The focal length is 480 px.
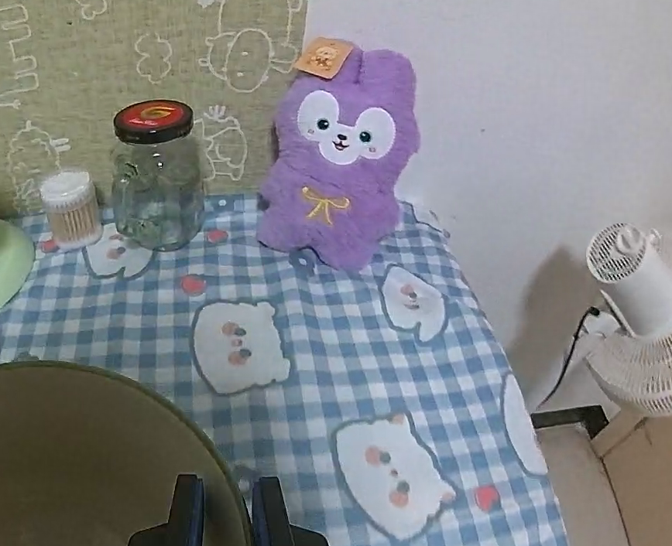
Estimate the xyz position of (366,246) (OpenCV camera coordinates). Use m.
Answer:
(0.031, -0.027, 0.480)

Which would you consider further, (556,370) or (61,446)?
(556,370)

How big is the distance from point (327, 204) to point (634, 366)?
1.638 feet

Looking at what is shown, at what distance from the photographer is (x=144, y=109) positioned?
405 mm

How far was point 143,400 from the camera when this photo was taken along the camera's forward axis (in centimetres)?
12.4

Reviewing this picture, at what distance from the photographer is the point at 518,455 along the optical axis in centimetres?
36.8

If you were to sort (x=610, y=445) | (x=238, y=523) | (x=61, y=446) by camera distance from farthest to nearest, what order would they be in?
(x=610, y=445), (x=61, y=446), (x=238, y=523)

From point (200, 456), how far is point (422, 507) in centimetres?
26.1

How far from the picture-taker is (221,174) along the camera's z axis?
1.746ft

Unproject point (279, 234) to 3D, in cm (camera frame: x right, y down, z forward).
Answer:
(-5.6, -3.9, 47.7)

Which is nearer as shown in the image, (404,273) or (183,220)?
(183,220)

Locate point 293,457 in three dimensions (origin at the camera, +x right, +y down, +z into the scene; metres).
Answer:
(-0.029, 0.135, 0.331)

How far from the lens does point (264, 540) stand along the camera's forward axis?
87mm

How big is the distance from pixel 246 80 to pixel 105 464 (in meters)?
0.424

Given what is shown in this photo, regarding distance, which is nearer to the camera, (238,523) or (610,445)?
(238,523)

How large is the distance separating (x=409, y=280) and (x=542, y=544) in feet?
0.922

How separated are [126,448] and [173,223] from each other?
0.347 meters

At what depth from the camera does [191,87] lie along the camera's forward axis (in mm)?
453

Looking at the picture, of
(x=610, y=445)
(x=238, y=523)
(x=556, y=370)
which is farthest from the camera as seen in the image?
(x=610, y=445)

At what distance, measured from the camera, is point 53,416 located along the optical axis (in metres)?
0.130

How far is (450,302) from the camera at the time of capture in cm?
46.7

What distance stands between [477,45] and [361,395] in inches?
15.94

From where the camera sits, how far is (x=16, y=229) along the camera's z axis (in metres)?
0.441
